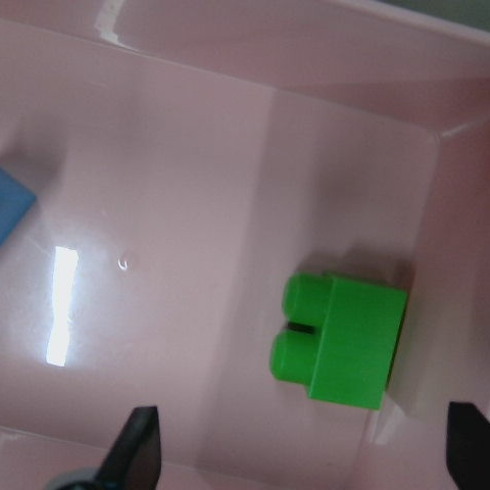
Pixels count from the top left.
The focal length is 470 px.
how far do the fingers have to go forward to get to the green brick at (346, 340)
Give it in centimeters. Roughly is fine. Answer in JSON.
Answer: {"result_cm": 8}
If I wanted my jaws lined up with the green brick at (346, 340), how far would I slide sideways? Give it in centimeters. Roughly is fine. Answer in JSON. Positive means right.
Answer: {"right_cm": 3}
